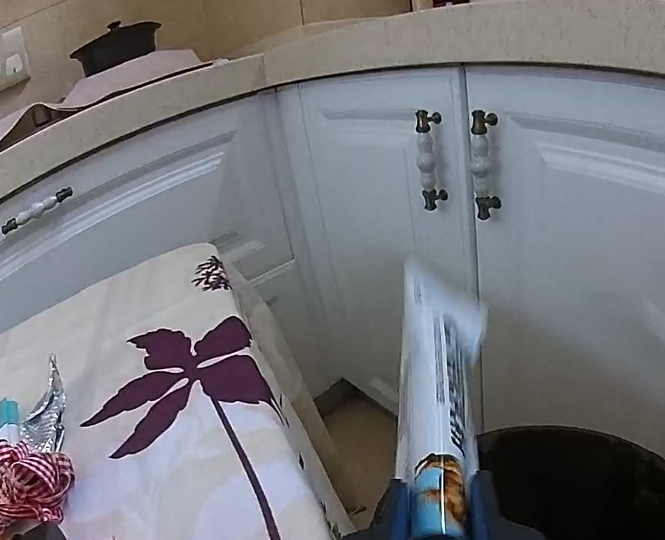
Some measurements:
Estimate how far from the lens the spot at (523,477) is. 36.0 centimetres
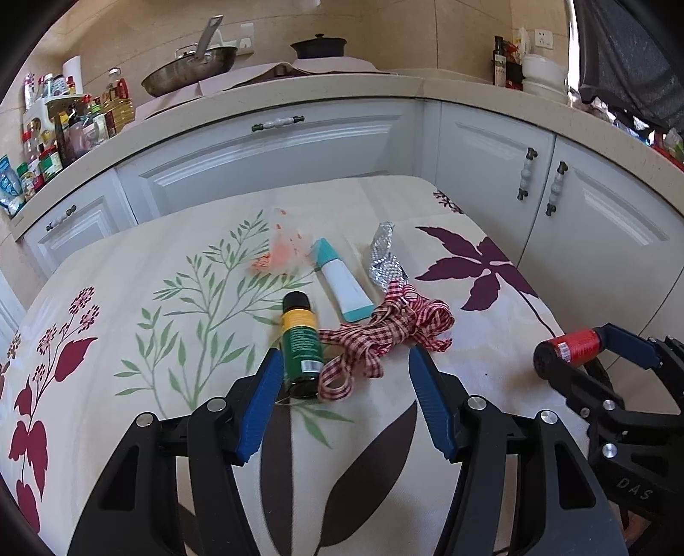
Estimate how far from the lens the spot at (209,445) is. 5.6 centimetres
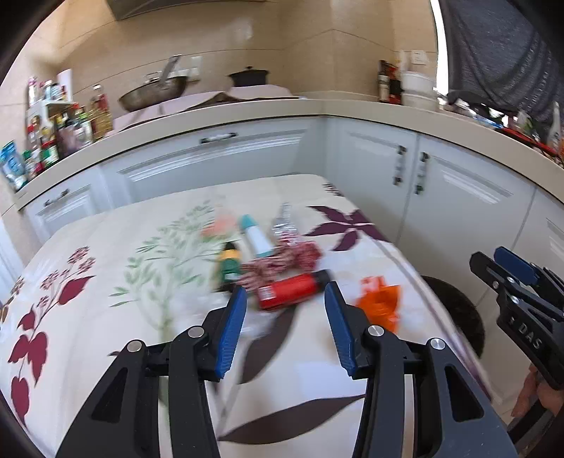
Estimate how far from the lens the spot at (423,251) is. 54.7 centimetres
